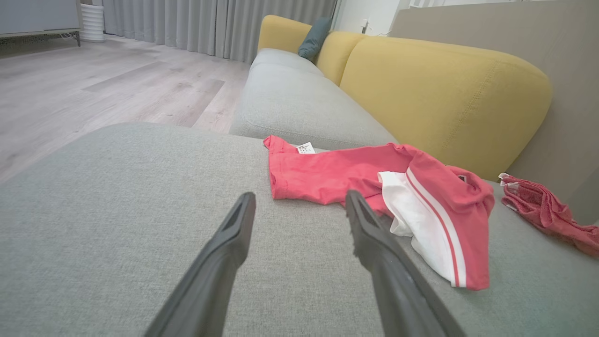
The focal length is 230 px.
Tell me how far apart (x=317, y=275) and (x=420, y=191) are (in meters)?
0.18

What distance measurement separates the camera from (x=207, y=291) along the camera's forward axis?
60 millimetres

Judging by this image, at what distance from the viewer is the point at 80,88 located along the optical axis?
1.36 m

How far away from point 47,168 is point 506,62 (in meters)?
0.98

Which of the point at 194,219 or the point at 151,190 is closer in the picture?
the point at 194,219

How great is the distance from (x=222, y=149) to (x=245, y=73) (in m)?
2.82

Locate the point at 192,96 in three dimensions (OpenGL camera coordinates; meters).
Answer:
(-0.801, 0.615, -1.688)

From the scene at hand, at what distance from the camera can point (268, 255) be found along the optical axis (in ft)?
0.76

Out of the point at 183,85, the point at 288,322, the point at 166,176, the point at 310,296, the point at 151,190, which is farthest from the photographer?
the point at 183,85

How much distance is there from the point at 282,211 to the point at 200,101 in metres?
1.63

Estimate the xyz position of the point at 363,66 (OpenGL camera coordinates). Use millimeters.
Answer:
(362, 631, -1277)

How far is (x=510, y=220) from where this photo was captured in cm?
40.4

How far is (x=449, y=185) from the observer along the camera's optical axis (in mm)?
276

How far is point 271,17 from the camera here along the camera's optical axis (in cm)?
251.8

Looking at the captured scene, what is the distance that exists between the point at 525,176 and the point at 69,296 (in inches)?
41.99

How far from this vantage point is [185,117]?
53.38 inches

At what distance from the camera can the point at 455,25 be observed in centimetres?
108.4

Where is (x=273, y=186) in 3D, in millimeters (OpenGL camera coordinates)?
(-36, -12, -314)

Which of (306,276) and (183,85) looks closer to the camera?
(306,276)

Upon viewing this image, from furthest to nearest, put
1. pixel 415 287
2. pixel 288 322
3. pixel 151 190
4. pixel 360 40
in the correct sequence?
pixel 360 40 > pixel 151 190 > pixel 288 322 > pixel 415 287

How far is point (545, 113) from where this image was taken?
2.110ft

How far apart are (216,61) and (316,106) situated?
293.6 cm

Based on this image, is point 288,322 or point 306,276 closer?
point 288,322
